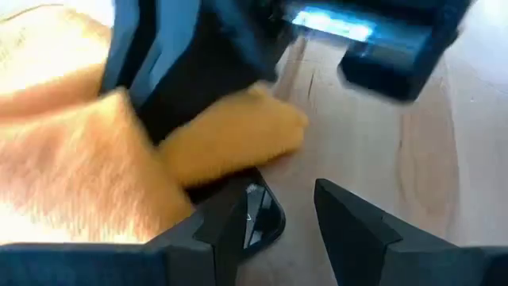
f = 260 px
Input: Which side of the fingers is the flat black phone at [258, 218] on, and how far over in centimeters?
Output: 0.9 centimeters left, approximately.
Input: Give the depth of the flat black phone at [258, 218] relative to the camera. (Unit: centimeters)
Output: I'd estimate 10.9 centimeters.
